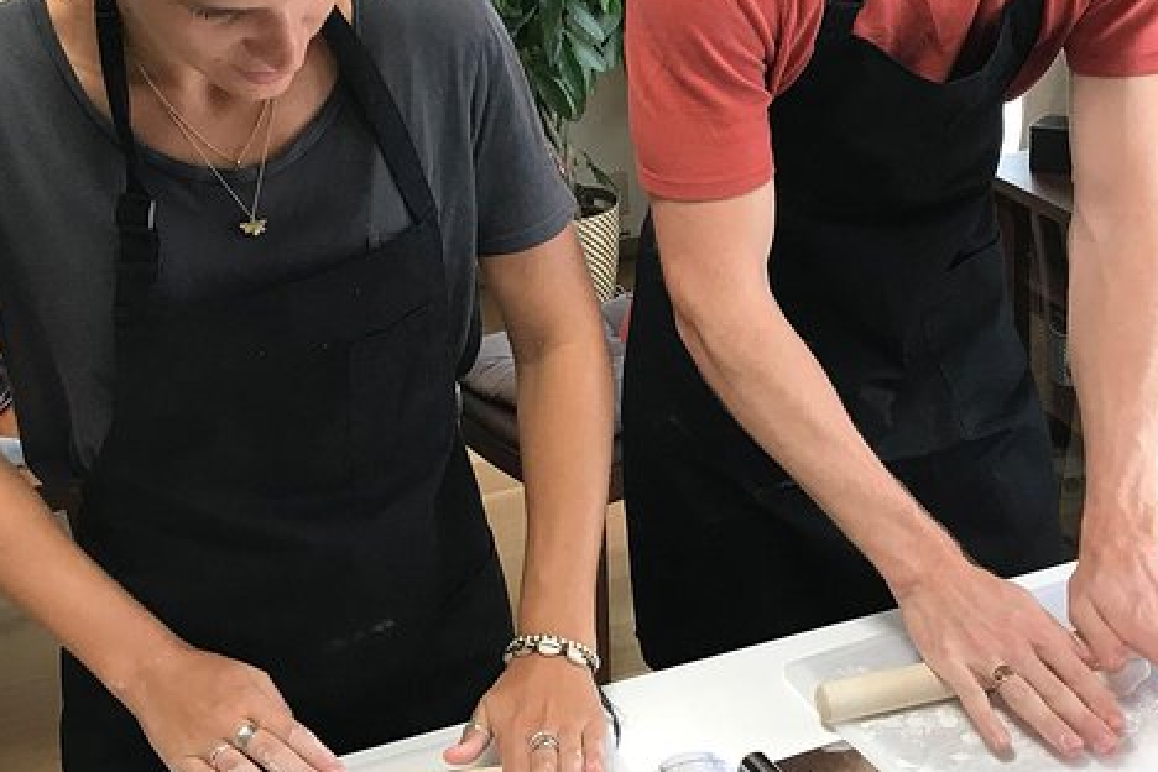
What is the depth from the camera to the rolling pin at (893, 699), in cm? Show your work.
Edge pixels: (816, 707), (941, 679)
True size across the line of sight ≈ 8.8 cm
Apparent size = √((941 − 816)² + (707 − 679)²) = 128 px
Focal length ≈ 1690 px
Distance from the camera = focal length × true size / apparent size = 1690 × 8.8 / 128 = 116.2 cm
